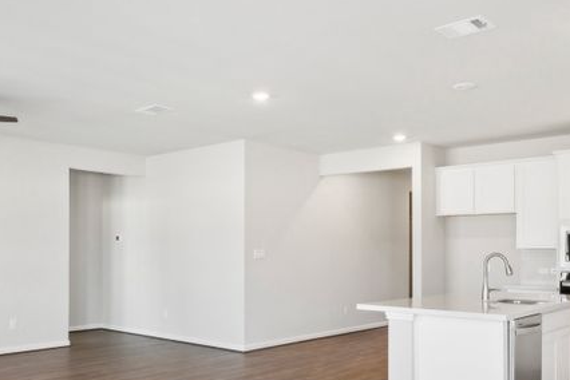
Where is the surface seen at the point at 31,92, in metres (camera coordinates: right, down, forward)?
(-2.35, -0.89, 5.04)

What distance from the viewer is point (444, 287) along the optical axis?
8.16 m

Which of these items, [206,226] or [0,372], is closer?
[0,372]

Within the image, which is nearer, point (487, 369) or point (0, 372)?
point (487, 369)

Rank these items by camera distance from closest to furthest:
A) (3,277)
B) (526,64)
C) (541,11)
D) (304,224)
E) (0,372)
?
(541,11) → (526,64) → (0,372) → (3,277) → (304,224)

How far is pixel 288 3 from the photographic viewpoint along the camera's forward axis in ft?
10.9

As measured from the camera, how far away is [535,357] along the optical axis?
13.4 feet

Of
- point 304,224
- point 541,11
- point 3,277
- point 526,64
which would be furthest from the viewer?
point 304,224

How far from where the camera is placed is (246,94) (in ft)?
17.1

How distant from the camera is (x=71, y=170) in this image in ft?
27.5

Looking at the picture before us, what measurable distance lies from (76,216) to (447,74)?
21.3ft

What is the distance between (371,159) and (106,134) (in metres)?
3.67

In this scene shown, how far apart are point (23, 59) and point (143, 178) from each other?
4525 mm

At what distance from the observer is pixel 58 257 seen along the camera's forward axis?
24.0ft

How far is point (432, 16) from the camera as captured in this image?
140 inches

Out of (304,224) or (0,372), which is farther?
(304,224)

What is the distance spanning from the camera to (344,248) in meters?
8.80

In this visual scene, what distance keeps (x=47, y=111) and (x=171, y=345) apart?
11.5ft

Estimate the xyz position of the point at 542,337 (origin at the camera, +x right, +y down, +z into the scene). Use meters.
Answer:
(1.92, 1.13, 4.29)

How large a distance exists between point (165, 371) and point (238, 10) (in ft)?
13.2

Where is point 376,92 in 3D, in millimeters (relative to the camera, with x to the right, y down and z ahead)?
(814, -862, 5292)

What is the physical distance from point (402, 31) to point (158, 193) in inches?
211

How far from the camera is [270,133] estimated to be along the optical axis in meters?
6.98
